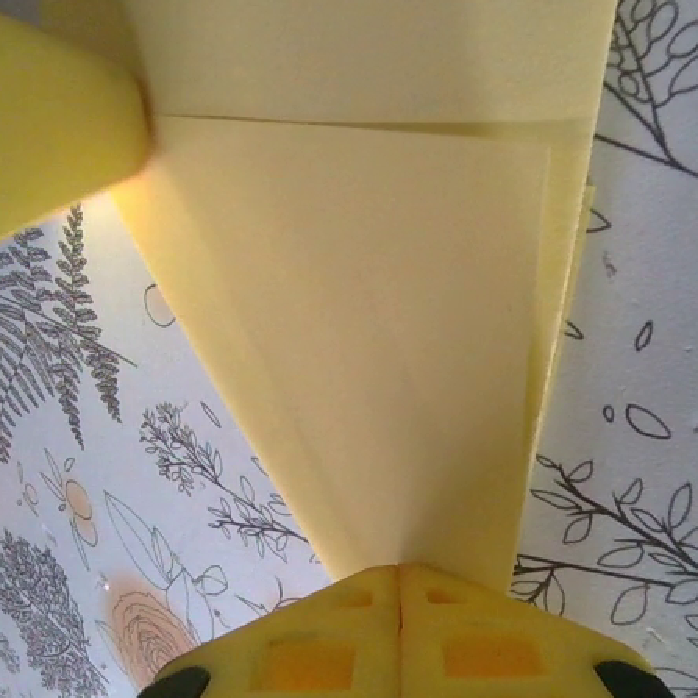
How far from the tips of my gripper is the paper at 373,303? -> 46 mm
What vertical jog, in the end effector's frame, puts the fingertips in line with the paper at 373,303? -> 45 mm up
